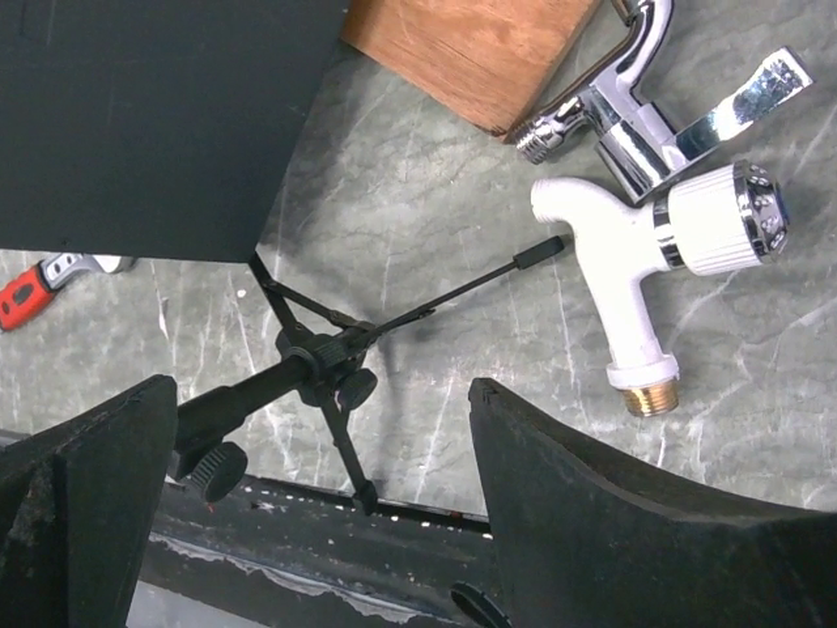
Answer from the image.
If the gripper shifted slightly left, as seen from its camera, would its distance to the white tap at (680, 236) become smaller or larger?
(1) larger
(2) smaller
(1)
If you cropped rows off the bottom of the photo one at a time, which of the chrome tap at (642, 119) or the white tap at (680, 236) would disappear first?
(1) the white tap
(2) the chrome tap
(1)
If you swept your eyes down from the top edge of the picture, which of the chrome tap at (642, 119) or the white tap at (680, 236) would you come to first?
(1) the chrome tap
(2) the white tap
(1)
